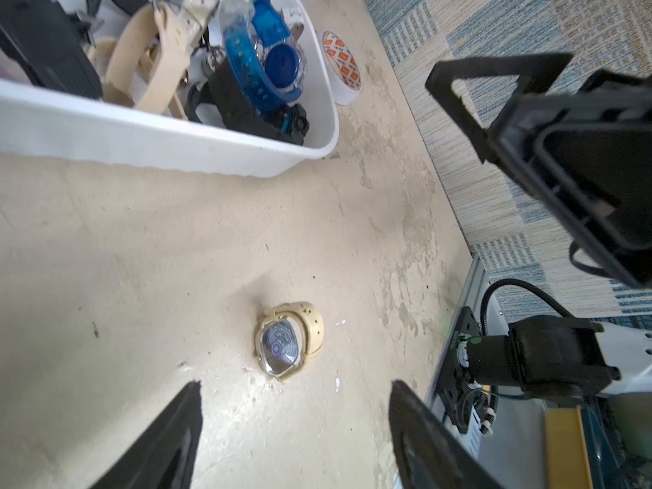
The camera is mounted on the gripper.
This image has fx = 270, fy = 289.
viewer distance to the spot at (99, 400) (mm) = 121
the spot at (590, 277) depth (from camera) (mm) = 578
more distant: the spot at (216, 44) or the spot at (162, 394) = spot at (216, 44)
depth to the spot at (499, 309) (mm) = 647
